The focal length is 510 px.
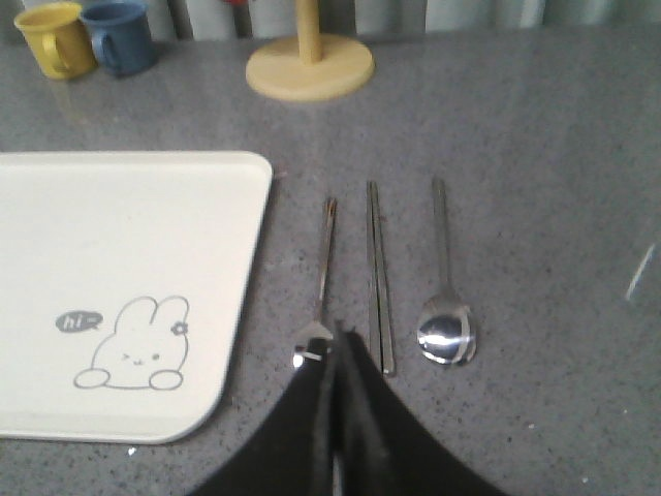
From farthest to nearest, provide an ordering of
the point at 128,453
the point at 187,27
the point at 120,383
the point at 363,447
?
1. the point at 187,27
2. the point at 120,383
3. the point at 128,453
4. the point at 363,447

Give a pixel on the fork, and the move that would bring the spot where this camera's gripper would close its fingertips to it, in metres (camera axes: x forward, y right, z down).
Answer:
(322, 279), offset (0.247, -0.006, -0.001)

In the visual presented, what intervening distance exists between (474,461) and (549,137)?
314mm

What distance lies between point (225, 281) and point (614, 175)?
327mm

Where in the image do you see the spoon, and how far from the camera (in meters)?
[444, 310], 0.339 meters

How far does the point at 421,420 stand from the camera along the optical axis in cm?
28.8

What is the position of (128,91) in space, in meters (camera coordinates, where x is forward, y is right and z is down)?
(0.577, -0.224, -0.163)

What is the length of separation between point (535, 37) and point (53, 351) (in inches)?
23.68

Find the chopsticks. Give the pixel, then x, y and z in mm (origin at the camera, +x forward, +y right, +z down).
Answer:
(378, 273), at (366, 37, 27)

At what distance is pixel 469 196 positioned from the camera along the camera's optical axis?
0.418 m

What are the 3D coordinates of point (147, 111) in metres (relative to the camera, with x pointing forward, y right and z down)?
(0.544, -0.192, -0.133)

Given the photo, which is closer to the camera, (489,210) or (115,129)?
(489,210)

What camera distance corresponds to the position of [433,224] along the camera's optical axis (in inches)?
15.64

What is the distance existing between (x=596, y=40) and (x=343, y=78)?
0.307m

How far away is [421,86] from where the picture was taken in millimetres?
550

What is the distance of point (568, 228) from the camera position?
385mm

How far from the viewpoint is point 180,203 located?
43.0 centimetres

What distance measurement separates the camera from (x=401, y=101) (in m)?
0.530

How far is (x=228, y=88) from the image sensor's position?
570 millimetres

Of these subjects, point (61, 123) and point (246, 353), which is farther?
point (61, 123)
